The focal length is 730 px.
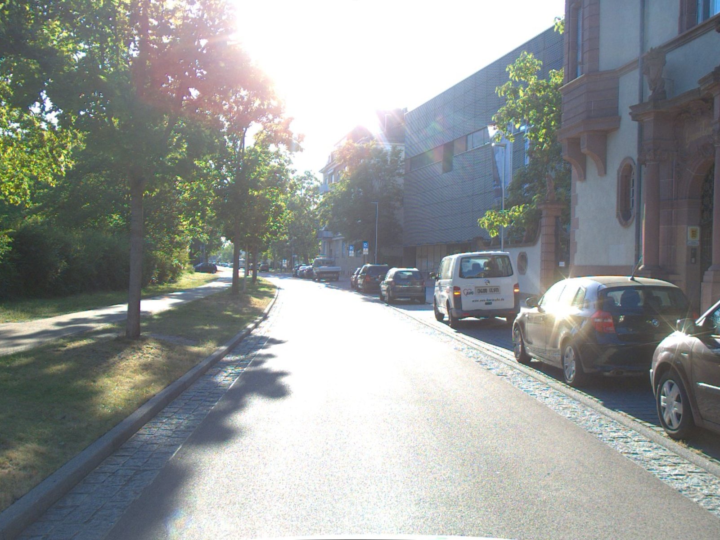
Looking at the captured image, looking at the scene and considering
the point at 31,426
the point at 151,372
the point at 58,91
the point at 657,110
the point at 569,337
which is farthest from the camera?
the point at 657,110

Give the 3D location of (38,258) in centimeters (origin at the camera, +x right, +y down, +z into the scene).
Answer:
(-948, -31, 2133)

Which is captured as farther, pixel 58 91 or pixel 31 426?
pixel 58 91

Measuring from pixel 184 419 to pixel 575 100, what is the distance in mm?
17978

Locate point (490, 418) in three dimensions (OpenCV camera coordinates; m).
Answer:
(1.31, 1.42, 7.31)

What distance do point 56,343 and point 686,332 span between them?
29.9ft

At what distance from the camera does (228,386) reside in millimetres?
9148

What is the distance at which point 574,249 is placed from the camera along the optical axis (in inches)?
919

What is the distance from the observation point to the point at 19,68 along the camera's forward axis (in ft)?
32.7

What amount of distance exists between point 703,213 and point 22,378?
49.9ft

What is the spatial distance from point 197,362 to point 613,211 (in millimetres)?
14348

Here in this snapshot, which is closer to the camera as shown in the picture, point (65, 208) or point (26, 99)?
point (26, 99)

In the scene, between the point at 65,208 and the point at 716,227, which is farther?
the point at 65,208

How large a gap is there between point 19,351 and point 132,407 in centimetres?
429

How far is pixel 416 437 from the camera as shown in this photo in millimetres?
6352

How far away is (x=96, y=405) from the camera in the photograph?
718 cm

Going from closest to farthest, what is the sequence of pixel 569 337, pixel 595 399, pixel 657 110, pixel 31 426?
pixel 31 426 < pixel 595 399 < pixel 569 337 < pixel 657 110

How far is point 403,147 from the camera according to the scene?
77648 mm

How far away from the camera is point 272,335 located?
16038mm

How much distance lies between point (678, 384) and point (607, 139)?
1561cm

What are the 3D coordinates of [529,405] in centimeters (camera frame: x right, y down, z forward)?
(191, 145, 820)

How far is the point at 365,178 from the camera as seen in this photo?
71.2 m

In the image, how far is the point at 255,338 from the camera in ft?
50.7
